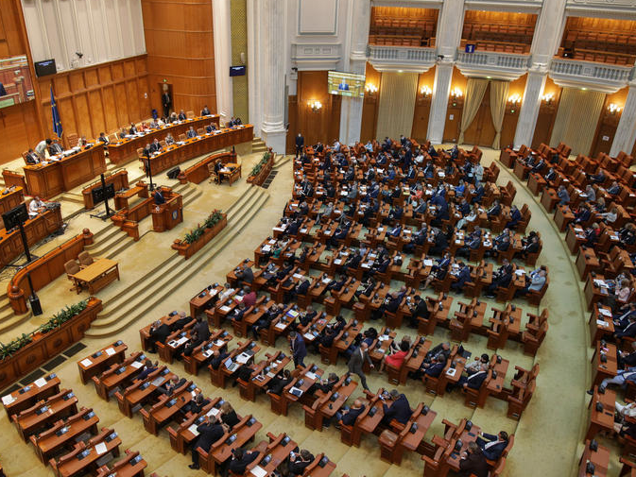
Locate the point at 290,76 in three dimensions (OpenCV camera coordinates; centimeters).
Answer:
(-131, -768, 2394)

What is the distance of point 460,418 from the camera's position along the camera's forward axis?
10.1 meters

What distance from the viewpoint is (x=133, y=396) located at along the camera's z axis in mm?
9898

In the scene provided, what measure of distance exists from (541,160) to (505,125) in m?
5.30

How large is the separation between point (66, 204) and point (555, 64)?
68.8ft

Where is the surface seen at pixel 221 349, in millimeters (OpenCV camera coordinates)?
(-2134, 2466, 11139)

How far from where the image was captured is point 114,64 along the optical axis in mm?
21381

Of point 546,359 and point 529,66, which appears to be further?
point 529,66

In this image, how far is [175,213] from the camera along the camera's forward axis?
16.2 meters

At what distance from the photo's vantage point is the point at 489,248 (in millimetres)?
15086

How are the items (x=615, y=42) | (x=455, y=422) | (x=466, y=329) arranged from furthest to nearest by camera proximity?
(x=615, y=42)
(x=466, y=329)
(x=455, y=422)

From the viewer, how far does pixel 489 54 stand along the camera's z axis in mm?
23631

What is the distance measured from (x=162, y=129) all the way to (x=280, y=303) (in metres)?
10.8

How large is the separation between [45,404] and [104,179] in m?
7.73

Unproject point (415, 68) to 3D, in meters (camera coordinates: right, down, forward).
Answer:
(4.75, -8.31, 24.68)

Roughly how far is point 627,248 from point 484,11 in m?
15.1

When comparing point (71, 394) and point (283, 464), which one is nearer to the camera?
point (283, 464)

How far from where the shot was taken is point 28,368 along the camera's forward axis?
1097cm

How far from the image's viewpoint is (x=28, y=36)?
17181 mm

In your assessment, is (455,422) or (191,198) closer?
(455,422)

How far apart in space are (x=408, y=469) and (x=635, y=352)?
5.39 meters

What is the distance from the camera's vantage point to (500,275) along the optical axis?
13436mm

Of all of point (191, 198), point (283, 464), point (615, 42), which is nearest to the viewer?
point (283, 464)
